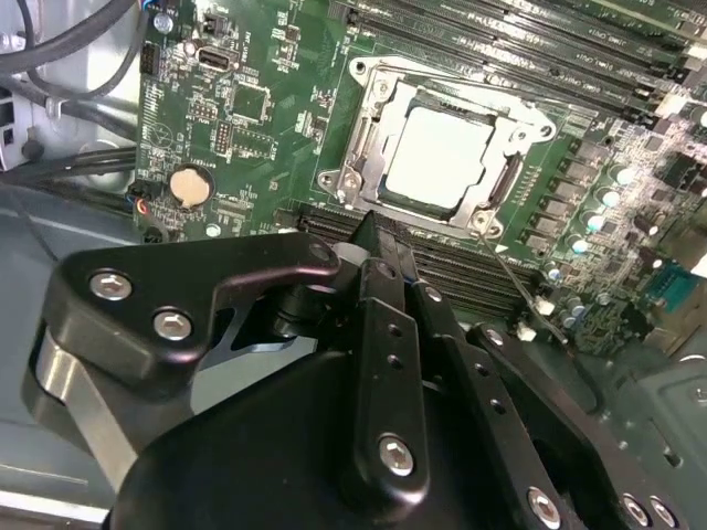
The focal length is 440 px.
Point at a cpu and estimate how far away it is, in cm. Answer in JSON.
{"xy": [440, 158], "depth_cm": 21.2}
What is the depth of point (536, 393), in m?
0.104
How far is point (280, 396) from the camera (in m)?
0.074
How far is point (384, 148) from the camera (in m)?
0.212
